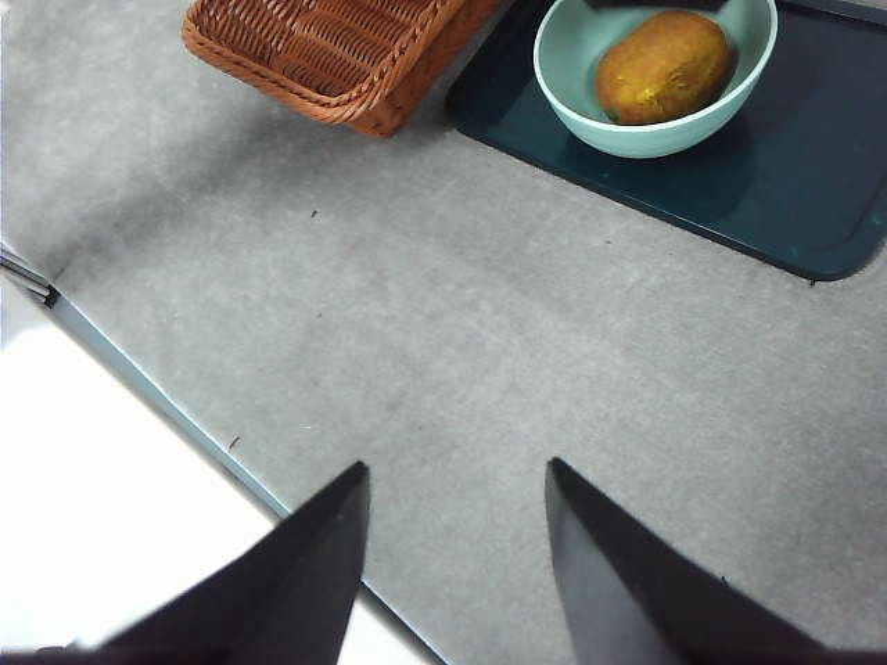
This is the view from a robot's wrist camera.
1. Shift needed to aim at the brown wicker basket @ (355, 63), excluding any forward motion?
Pointing the fingers straight at the brown wicker basket @ (355, 63) calls for a shift of 7.1 centimeters to the left and 8.9 centimeters up.
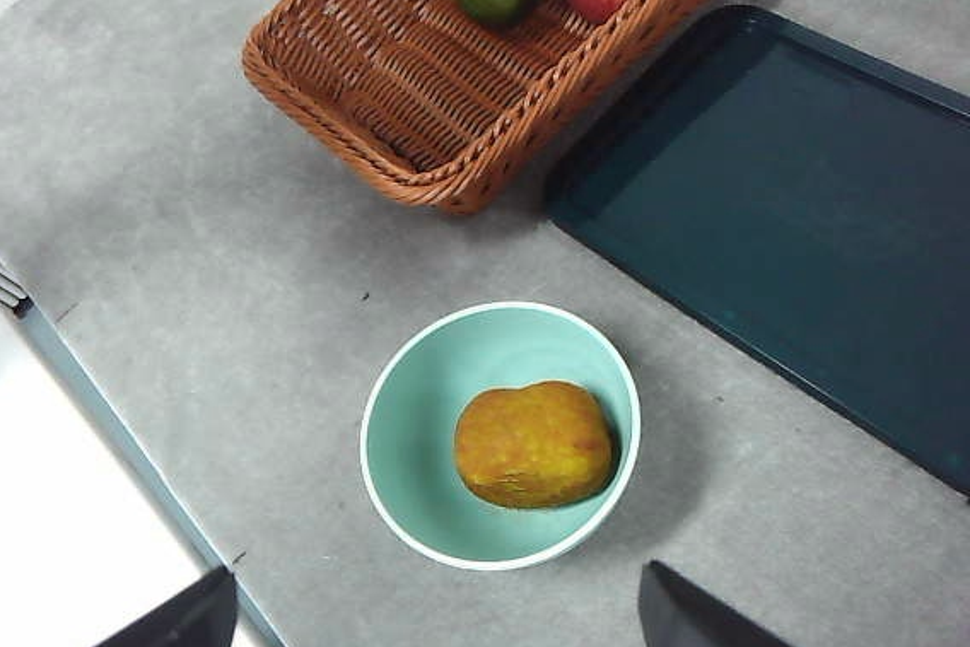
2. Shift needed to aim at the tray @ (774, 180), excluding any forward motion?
Pointing the fingers straight at the tray @ (774, 180) calls for a shift of 16.7 centimeters to the right and 3.7 centimeters up.
